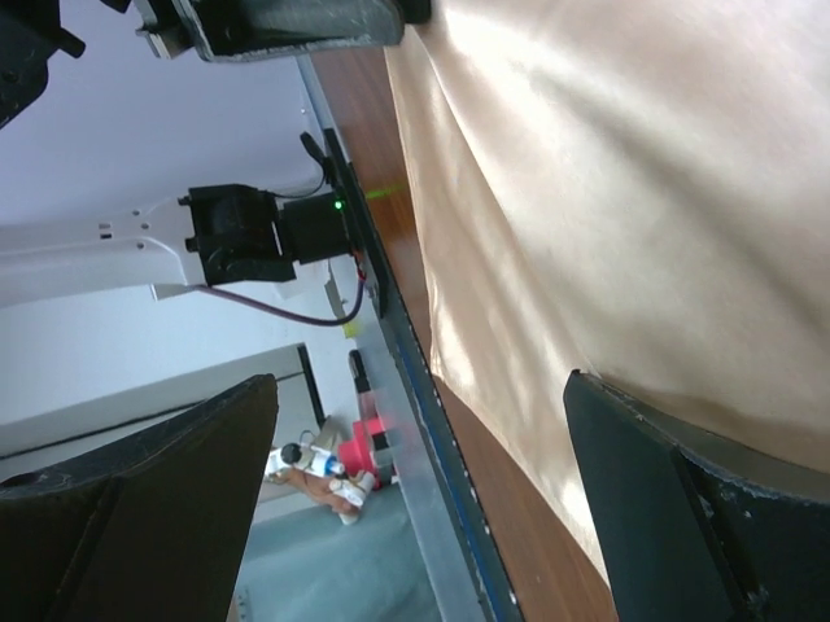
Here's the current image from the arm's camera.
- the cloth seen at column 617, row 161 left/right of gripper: right
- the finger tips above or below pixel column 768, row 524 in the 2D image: above
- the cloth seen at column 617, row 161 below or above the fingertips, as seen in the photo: above
